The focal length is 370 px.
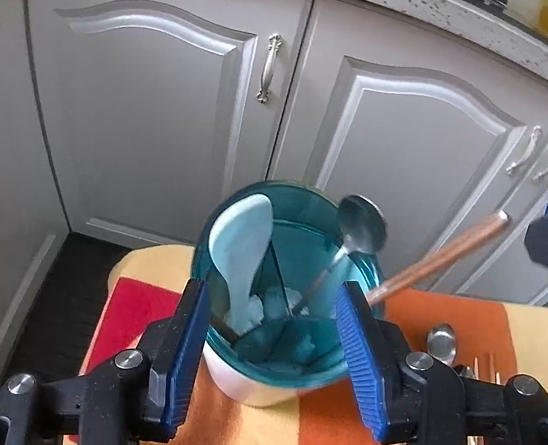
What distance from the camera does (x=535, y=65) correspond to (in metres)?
0.39

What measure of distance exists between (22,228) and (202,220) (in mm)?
384

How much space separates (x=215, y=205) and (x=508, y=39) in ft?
1.91

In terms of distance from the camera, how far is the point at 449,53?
433mm

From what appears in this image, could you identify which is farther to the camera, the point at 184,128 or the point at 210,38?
the point at 184,128

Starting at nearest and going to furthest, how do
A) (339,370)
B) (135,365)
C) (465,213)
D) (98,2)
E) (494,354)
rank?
(135,365) → (339,370) → (494,354) → (98,2) → (465,213)

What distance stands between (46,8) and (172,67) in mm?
241

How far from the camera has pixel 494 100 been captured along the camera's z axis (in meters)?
0.47

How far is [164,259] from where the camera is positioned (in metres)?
0.35

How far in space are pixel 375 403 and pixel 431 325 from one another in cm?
33.1

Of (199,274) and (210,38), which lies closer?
(199,274)

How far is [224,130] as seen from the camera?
1.896ft

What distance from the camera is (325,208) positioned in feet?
0.80

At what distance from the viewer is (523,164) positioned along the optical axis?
1.766ft

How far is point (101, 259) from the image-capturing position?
84.7 cm

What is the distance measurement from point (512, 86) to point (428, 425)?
1.844 ft

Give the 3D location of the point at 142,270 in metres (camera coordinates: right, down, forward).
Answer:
(-0.126, 0.047, 0.339)

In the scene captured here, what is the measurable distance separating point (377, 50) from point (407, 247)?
1.414 feet

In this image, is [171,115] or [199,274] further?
[171,115]

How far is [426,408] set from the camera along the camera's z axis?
2.50 inches

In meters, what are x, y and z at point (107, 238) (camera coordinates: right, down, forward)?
(-0.406, 0.043, 0.844)

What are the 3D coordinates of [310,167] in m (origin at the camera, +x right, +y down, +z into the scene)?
(0.062, -0.093, 0.617)

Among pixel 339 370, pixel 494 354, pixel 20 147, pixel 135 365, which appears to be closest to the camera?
pixel 135 365
